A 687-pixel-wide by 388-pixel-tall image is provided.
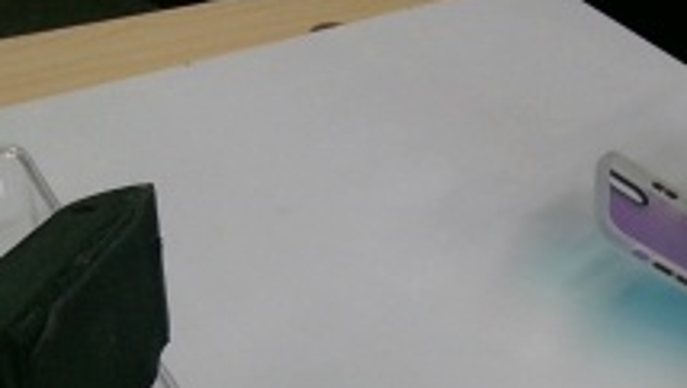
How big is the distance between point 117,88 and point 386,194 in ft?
0.583

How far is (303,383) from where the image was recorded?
0.992 ft

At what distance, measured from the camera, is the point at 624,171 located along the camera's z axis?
360mm

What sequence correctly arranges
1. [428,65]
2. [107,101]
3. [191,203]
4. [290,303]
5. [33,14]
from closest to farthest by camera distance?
[290,303] → [191,203] → [107,101] → [428,65] → [33,14]

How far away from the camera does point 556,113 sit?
0.502m

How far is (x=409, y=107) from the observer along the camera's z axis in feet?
1.552

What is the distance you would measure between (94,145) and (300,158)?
0.113 m

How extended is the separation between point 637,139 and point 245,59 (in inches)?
11.21

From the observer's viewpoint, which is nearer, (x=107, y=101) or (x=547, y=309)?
(x=547, y=309)

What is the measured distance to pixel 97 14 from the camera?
169.7 cm

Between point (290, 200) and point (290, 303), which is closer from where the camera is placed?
point (290, 303)

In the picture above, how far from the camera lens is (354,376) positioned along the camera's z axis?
0.309 m

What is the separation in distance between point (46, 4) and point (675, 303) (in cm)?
165.4

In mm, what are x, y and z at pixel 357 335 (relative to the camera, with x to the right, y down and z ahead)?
(7, 67, 326)

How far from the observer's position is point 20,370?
2.66 inches

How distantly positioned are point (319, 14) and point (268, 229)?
276 millimetres

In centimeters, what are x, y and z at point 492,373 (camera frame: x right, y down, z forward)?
(7.1, 8.5, 32.1)

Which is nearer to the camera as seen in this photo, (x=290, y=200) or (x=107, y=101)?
(x=290, y=200)

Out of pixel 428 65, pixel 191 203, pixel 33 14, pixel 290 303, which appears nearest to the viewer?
pixel 290 303

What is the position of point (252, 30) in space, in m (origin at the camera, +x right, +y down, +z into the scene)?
(-0.069, -0.126, 0.549)

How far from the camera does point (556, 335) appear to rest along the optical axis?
345 mm

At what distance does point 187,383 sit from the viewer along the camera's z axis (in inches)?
11.57

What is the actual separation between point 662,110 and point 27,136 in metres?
0.447
